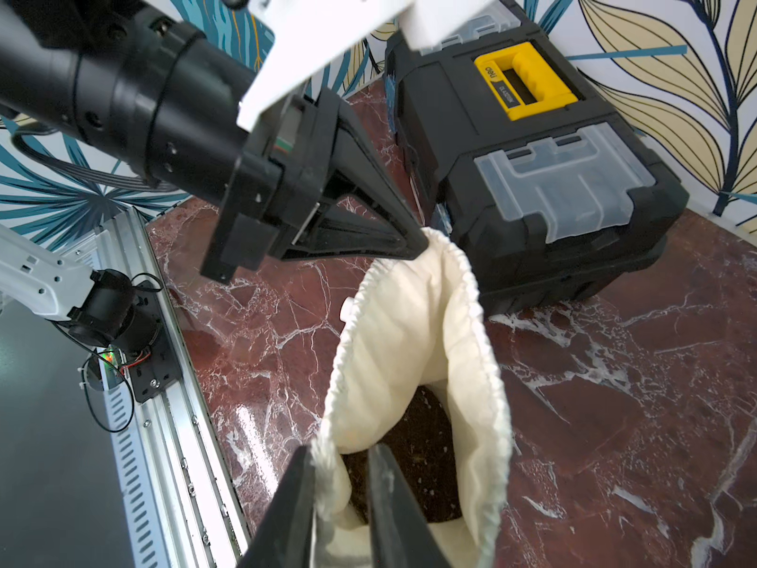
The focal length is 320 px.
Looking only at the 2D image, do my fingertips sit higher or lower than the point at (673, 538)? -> higher
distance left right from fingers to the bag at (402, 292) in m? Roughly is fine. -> right 0.03
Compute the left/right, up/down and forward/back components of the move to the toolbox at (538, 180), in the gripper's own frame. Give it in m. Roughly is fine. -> right 0.18, up 0.03, forward 0.25
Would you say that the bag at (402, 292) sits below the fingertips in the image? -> no
